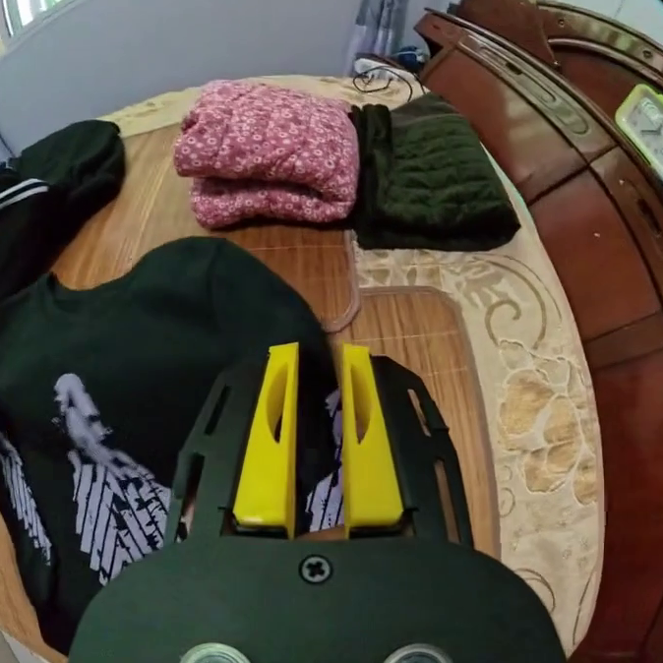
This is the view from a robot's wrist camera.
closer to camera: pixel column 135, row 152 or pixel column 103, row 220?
pixel column 103, row 220
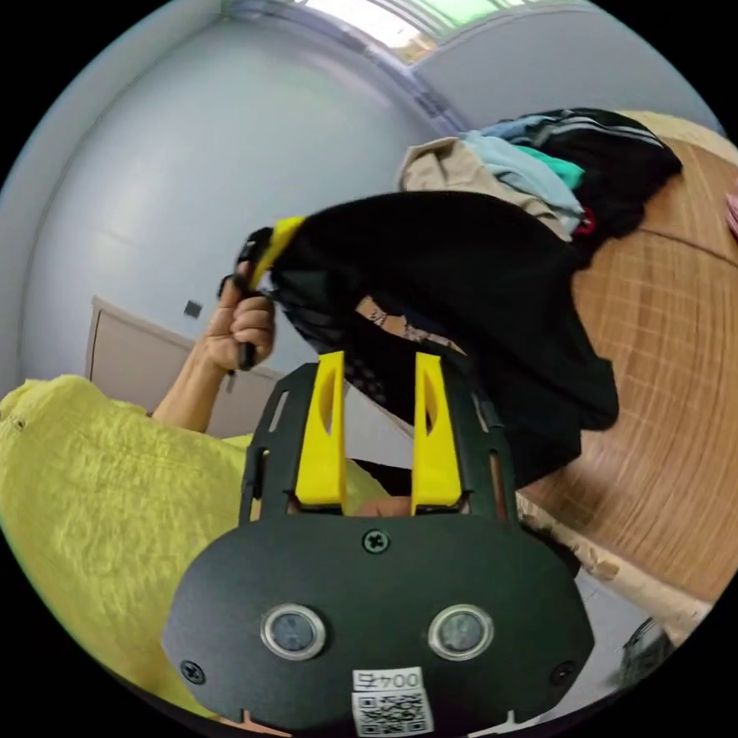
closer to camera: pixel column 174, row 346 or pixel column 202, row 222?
pixel column 202, row 222
